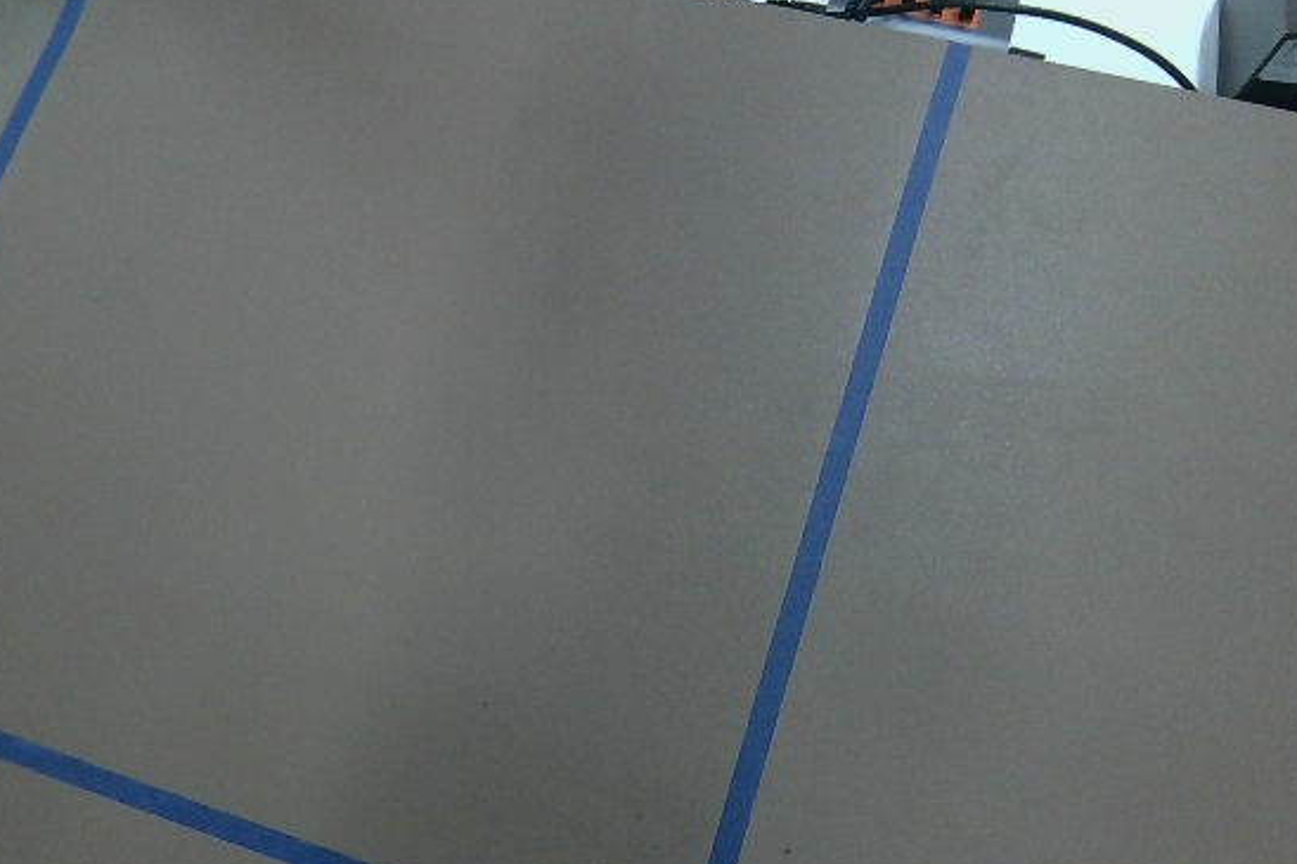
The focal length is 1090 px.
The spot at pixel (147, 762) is 0 cm above the table.
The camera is 42 cm above the table.
